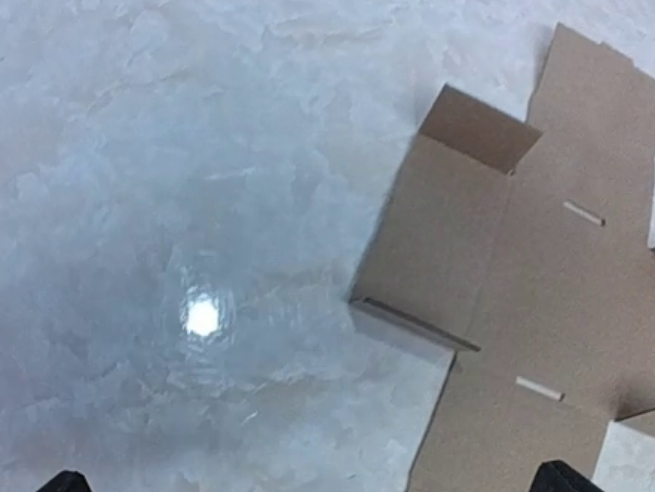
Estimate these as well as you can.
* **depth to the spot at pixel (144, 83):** 271 millimeters
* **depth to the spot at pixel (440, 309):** 254 millimeters
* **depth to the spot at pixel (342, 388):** 237 millimeters
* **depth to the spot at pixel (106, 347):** 227 millimeters
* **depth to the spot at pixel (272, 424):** 228 millimeters
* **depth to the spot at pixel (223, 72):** 279 millimeters
